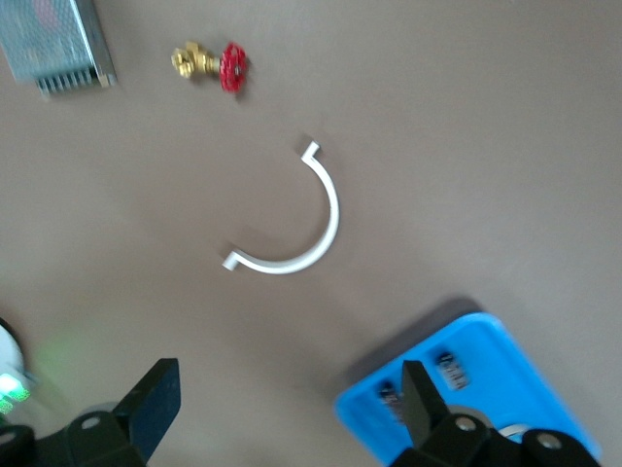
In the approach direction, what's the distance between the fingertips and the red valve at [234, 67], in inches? That'd be 10.7 in.
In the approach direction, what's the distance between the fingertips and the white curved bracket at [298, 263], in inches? That'd be 12.8 in.
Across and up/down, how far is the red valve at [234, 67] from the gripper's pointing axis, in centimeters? The gripper should go 7.8 cm left and 22.8 cm up.
